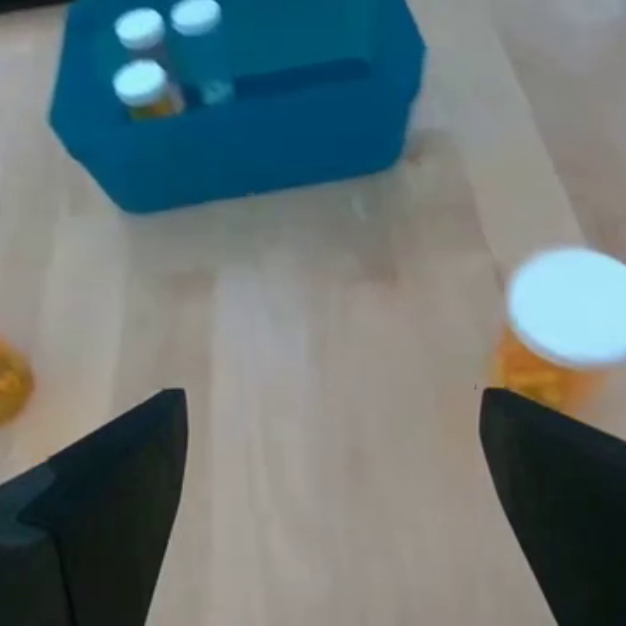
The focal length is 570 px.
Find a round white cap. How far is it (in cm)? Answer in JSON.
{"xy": [581, 310], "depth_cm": 18.7}
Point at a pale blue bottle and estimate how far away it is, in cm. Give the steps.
Location: (206, 68)
Opposite edges: (178, 56), (224, 48)
Span in pixels = √((224 - 178)² + (56 - 48)²) = 47 px
Actual span ≈ 2.8 cm
Distance = focal length × actual span / span in pixels = 570 × 2.8 / 47 = 34.0 cm
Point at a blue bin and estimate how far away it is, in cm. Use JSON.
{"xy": [310, 124], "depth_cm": 27.7}
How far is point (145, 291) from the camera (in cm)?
29.5
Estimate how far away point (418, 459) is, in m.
0.23
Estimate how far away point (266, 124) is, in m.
0.27
